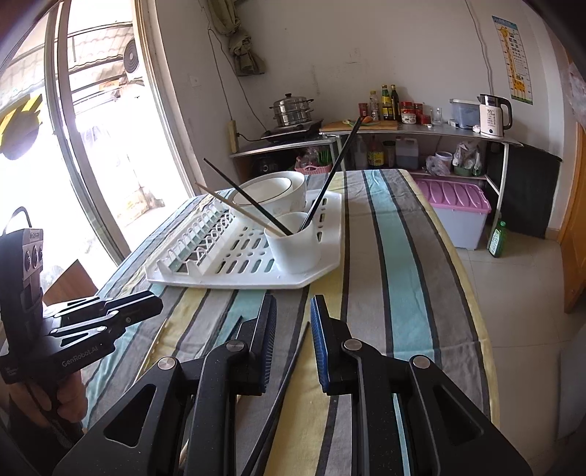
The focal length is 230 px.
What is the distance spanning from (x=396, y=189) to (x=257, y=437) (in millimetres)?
517

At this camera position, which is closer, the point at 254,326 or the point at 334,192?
the point at 254,326

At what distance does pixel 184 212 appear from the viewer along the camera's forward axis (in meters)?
0.667

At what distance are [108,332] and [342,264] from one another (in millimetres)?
290

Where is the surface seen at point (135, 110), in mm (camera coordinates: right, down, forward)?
(-2036, -1768, 2009)

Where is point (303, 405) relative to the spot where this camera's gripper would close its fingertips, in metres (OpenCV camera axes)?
(0.010, 0.113, 0.043)

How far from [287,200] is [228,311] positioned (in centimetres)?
19.6

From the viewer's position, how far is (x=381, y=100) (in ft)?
3.997

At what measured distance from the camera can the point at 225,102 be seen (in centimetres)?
128.2

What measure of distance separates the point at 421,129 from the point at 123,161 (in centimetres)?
311.9

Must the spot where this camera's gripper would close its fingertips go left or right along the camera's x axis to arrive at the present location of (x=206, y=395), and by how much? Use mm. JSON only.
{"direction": "left", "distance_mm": 26}

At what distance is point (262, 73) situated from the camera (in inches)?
54.58

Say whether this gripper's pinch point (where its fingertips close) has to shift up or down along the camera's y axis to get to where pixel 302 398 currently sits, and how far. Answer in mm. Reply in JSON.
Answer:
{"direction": "down", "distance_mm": 108}

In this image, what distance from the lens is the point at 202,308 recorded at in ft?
1.004

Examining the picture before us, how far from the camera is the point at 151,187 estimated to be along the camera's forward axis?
2.901m

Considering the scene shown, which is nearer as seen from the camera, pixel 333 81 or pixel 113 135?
pixel 333 81

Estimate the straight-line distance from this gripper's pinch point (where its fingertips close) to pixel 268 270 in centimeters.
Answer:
20.4

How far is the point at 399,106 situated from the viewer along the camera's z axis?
1.162m

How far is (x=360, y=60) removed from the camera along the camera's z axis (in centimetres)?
109.7

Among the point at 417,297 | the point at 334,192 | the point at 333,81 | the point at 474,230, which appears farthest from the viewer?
the point at 333,81

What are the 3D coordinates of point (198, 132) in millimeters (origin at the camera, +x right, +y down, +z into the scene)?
(-565, -693, 1168)

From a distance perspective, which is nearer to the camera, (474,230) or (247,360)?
(247,360)

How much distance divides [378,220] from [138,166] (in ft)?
11.272

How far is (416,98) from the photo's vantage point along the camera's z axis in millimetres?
1096

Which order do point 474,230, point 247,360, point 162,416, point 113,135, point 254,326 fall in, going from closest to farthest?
point 162,416
point 247,360
point 254,326
point 474,230
point 113,135

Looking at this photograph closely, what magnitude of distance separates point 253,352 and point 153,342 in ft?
0.924

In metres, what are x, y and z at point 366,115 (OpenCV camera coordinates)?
(0.513, -0.896, 1.303)
